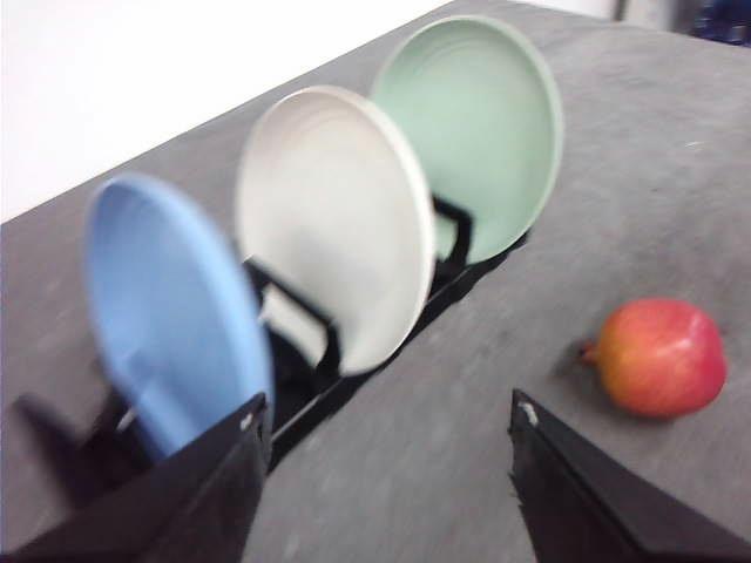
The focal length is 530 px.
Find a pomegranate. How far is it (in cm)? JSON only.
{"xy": [658, 358], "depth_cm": 33.8}
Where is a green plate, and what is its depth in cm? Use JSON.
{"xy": [467, 88], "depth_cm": 46.4}
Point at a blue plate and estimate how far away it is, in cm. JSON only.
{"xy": [183, 345], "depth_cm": 36.9}
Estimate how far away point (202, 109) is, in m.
0.73
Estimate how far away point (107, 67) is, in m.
0.62
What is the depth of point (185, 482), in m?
0.09
